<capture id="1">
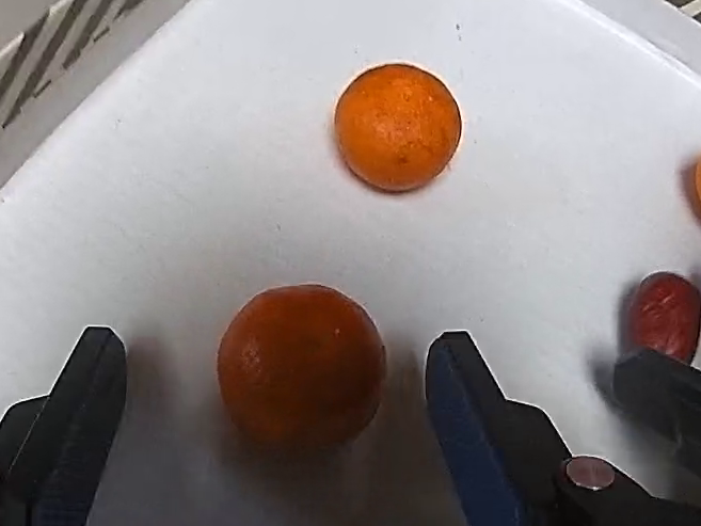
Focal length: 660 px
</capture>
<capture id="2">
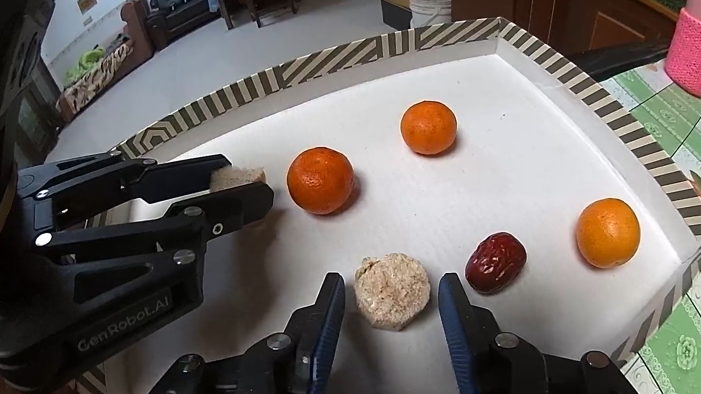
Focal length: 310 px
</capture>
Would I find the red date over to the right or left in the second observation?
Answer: right
